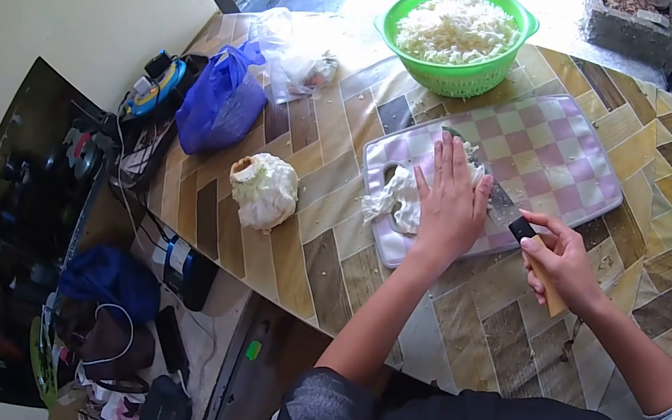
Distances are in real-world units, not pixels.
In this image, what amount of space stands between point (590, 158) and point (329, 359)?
44.1 cm

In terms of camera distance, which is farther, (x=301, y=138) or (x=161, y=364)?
(x=161, y=364)

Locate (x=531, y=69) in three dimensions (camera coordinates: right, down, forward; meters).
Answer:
(0.333, -0.250, 0.486)

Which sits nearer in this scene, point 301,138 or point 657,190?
point 657,190

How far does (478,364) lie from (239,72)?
55.7cm

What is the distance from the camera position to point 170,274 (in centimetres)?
74.9

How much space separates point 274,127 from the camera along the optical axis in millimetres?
637

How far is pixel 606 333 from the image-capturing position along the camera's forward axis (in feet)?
0.832

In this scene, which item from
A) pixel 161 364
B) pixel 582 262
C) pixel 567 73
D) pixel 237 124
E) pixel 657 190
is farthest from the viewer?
pixel 161 364

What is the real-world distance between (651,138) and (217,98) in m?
0.731

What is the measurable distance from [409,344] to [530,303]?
16.3 cm

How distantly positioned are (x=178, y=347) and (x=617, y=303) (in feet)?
2.993

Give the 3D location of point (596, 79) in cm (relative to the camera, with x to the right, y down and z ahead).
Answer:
(44.4, -23.4, 43.2)

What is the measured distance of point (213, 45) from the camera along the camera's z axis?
33.82 inches

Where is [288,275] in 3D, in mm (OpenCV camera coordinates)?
(-72, 98, 501)

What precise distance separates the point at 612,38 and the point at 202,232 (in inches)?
91.84

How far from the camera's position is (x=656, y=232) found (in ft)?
1.050

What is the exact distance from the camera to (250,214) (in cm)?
50.3

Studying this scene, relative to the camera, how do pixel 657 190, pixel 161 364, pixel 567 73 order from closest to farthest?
pixel 657 190, pixel 567 73, pixel 161 364

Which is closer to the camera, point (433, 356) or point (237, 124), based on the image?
point (433, 356)

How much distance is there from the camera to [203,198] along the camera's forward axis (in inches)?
24.84

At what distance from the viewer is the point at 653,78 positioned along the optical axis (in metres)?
1.299

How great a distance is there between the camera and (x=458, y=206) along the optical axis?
1.214 ft
